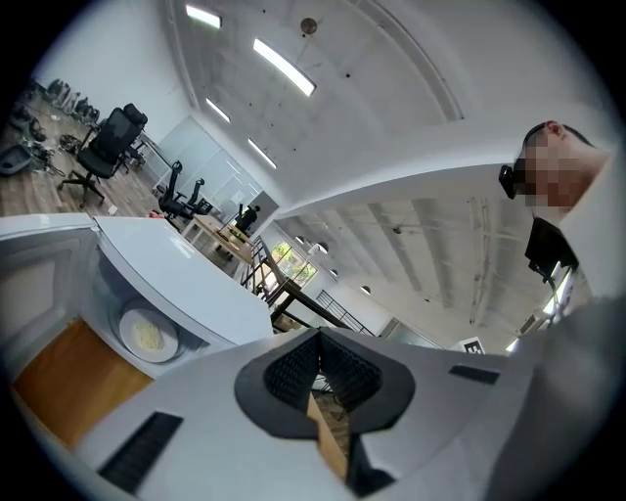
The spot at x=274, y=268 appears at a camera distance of 166 cm.
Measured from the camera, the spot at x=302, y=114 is 261 cm away.
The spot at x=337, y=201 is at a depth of 185 cm.
